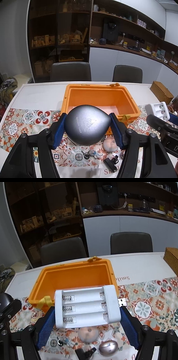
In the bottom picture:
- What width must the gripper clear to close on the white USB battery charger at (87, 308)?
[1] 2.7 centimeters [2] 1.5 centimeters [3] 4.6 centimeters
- 3
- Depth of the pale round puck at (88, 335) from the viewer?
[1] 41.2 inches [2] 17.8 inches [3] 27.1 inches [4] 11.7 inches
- 4
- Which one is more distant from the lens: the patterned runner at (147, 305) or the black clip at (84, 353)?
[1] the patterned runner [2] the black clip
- 1
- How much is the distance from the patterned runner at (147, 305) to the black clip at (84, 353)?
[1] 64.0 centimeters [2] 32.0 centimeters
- 2
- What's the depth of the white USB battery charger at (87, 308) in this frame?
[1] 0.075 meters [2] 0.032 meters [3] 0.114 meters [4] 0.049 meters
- 3
